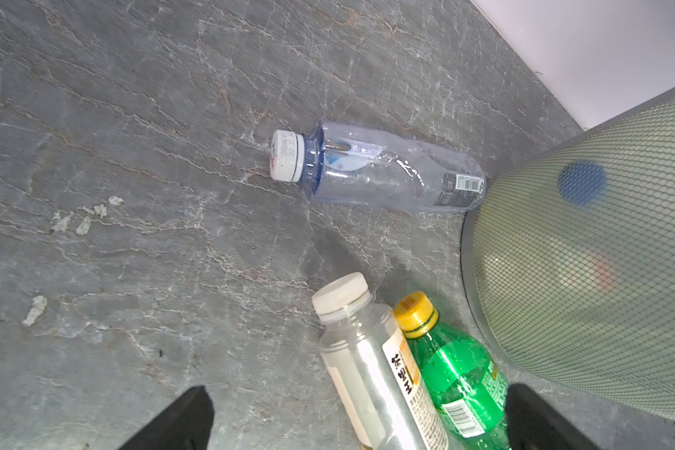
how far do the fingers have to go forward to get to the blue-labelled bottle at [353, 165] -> 0.146 metres
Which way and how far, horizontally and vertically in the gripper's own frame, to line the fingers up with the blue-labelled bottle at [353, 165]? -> 0.004 metres to the right, 0.033 metres up
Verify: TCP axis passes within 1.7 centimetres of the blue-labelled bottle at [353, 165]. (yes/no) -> no
